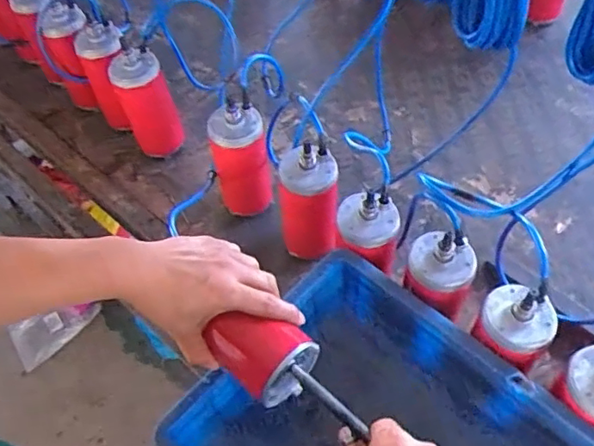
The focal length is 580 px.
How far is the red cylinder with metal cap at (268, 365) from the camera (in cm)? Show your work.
Opposite edges: (218, 315), (301, 393)
Real span ≈ 11.3 cm
Span in pixels = sqrt((301 - 218)^2 + (393 - 315)^2) = 114 px
Distance from the camera = focal length * real span / span in pixels = 580 * 11.3 / 114 = 57.5 cm
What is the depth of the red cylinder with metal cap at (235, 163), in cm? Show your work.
Opposite edges: (230, 97), (248, 216)
Real span ≈ 17.2 cm
Span in pixels = sqrt((248 - 230)^2 + (216 - 97)^2) = 120 px
Distance from the camera = focal length * real span / span in pixels = 580 * 17.2 / 120 = 83.1 cm
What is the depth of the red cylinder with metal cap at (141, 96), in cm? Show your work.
Opposite edges: (126, 49), (167, 156)
Real span ≈ 18.0 cm
Span in pixels = sqrt((167 - 126)^2 + (156 - 49)^2) = 115 px
Distance from the camera = focal length * real span / span in pixels = 580 * 18.0 / 115 = 90.8 cm
